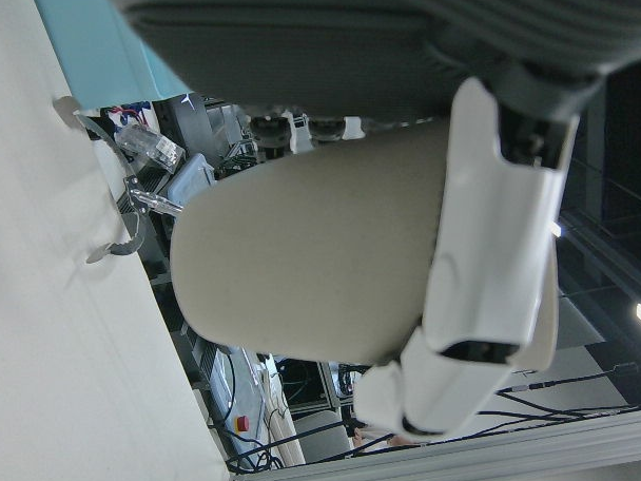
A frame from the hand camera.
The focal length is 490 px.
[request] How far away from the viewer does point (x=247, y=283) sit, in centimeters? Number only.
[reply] 11.5
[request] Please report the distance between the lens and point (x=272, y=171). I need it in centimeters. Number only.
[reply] 11.9
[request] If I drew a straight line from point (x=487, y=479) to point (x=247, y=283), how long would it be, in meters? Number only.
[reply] 0.694
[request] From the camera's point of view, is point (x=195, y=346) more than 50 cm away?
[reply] Yes.
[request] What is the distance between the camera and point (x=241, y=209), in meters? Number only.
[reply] 0.118
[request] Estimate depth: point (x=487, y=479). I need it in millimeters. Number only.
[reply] 676
